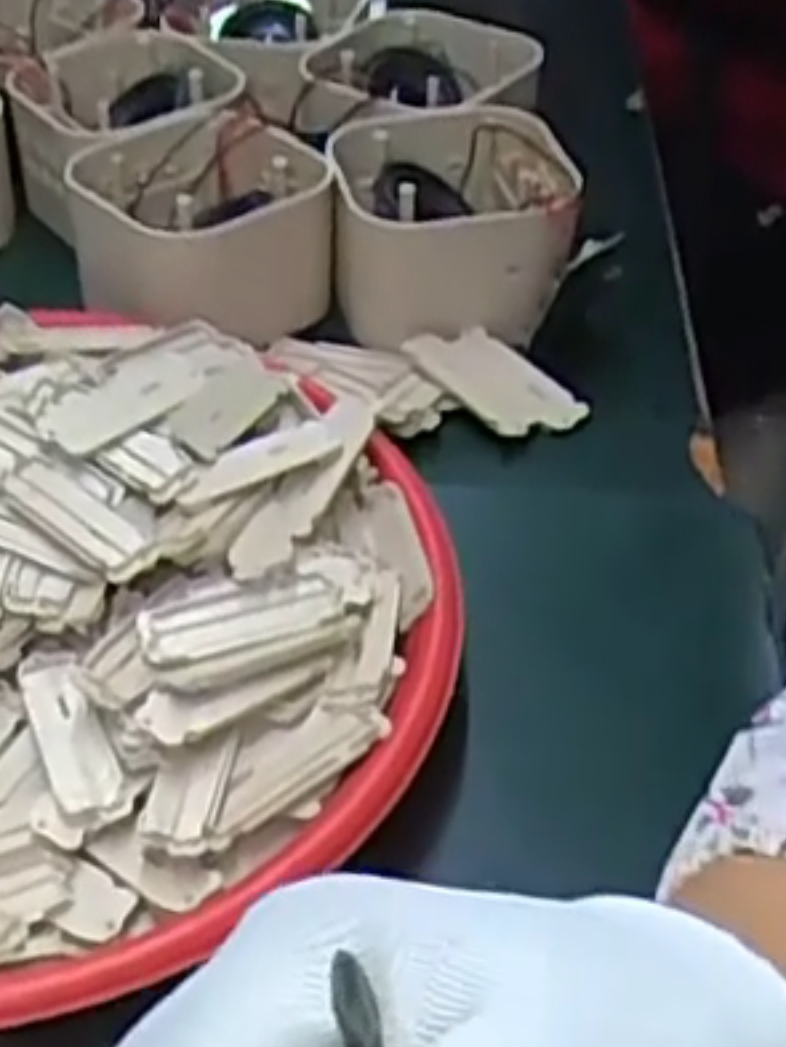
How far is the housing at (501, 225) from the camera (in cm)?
60.0
